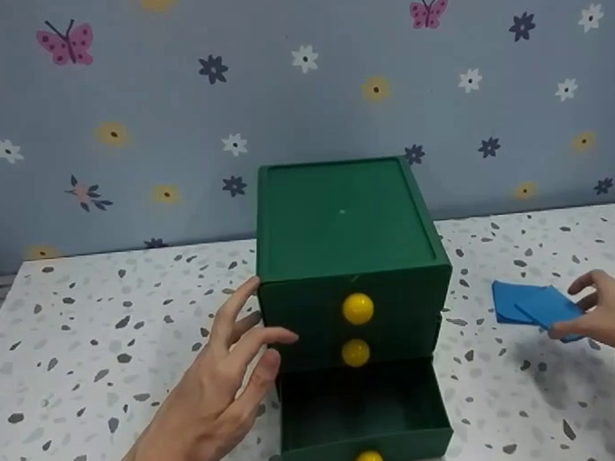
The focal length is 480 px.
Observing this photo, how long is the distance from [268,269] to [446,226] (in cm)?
47.8

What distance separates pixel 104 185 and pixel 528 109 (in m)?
0.677

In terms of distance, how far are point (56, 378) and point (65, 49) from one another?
0.421 metres

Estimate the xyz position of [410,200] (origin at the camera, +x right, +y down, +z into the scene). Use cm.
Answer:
(11.5, -3.2, 52.1)

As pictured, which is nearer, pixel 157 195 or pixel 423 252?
pixel 423 252

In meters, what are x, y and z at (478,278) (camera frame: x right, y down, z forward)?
(0.272, 0.075, 0.727)

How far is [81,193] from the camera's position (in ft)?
2.522

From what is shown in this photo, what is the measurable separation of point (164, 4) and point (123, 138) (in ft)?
0.638

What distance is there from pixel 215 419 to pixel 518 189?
2.313 ft

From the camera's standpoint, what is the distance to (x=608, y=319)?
45.9 centimetres

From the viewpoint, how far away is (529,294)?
61.4cm

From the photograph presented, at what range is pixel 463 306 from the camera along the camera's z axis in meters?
0.687

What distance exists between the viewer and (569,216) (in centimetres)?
83.3

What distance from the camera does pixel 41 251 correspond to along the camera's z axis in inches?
32.63

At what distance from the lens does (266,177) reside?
57.1 centimetres

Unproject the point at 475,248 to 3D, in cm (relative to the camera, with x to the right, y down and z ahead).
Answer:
(28.4, 3.1, 78.1)

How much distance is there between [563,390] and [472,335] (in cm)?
13.4

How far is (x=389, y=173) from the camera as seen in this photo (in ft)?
1.860

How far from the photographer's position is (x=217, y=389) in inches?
14.29
